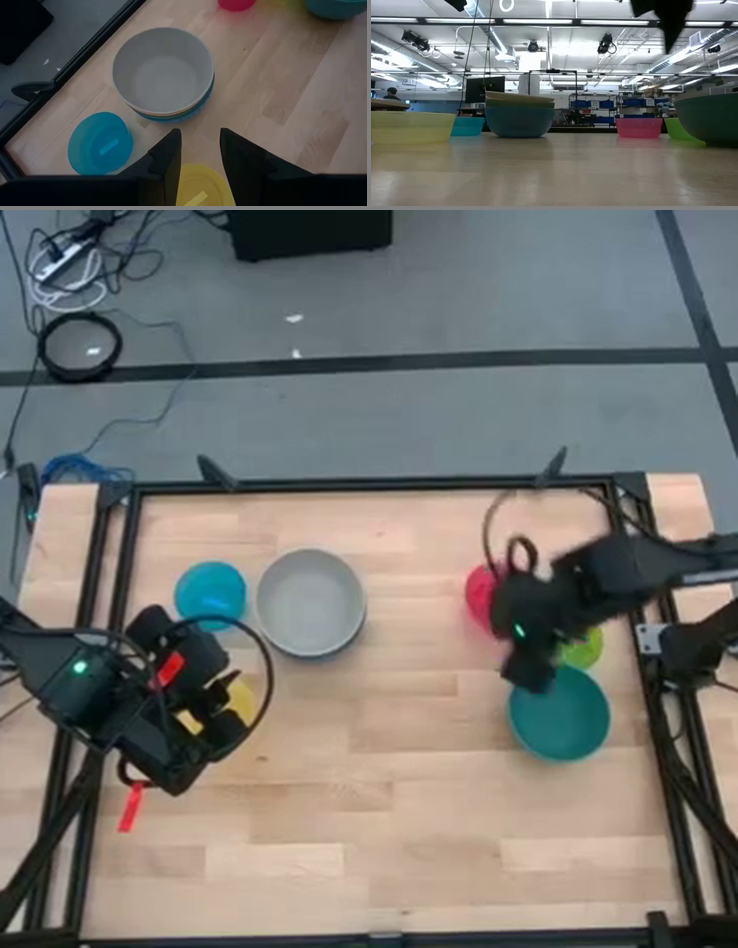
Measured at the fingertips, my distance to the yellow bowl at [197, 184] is 24cm.
